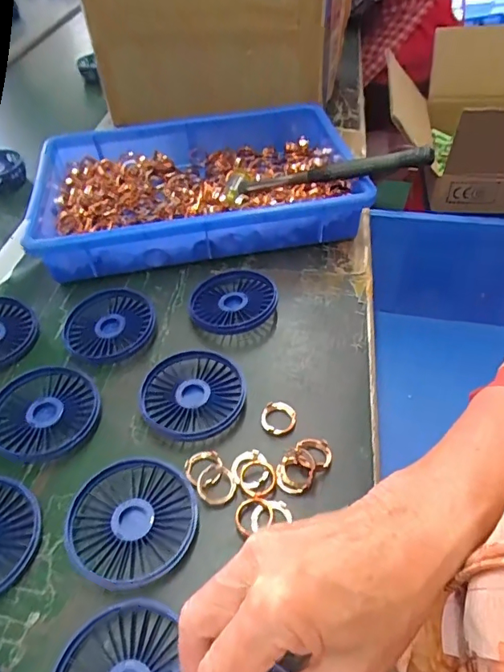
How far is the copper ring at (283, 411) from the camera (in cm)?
39.0
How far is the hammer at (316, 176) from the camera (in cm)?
53.3
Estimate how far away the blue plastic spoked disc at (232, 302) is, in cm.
48.0
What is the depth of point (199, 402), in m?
0.401
